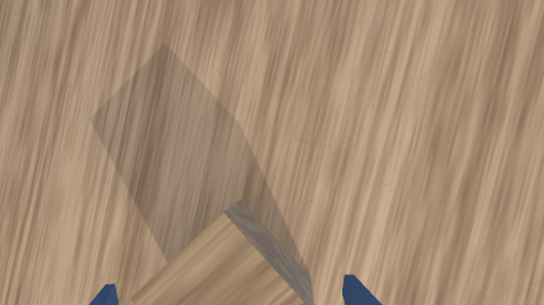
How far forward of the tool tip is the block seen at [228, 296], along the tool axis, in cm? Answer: 2.3 cm
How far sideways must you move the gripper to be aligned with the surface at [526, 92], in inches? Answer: Right 5.4 in
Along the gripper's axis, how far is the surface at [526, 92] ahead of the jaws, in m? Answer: 0.084 m
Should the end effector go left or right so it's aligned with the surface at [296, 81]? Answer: Right
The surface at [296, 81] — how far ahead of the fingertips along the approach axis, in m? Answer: 0.105 m
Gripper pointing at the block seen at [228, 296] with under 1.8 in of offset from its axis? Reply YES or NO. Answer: YES
